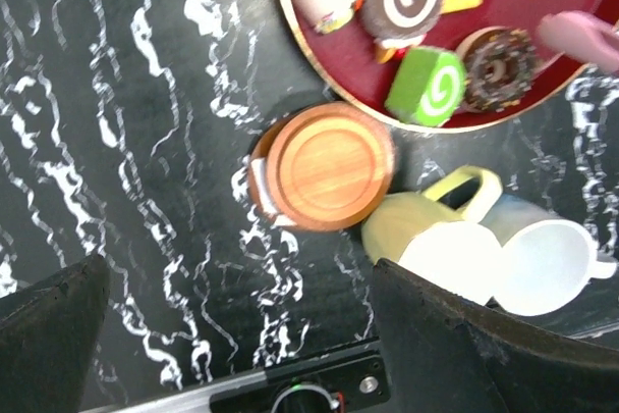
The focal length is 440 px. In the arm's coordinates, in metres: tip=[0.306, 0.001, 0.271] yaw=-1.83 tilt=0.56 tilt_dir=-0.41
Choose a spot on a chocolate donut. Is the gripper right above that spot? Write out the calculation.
Chocolate donut: pixel (496, 52)
Spot straight below the gripper: (215, 136)
Error right in the picture ≈ 0.224 m
Error up in the picture ≈ 0.071 m
Picture right, in the arm's axes = (cos(yaw), sin(yaw)) = (cos(-1.83), sin(-1.83)) = (-0.256, -0.967)
Picture up, in the arm's axes = (-sin(yaw), cos(yaw)) = (0.967, -0.256)
Move = error right × picture right + error up × picture up = 0.224 × (-0.256, -0.967) + 0.071 × (0.967, -0.256) = (0.011, -0.235) m
Goal = tip + move = (0.306, 0.001) + (0.011, -0.235) = (0.317, -0.234) m
Length of the move = √(0.011² + (-0.235)²) = 0.235 m
Lined up (within 0.02 m)? 0.235 ≥ 0.02, so no
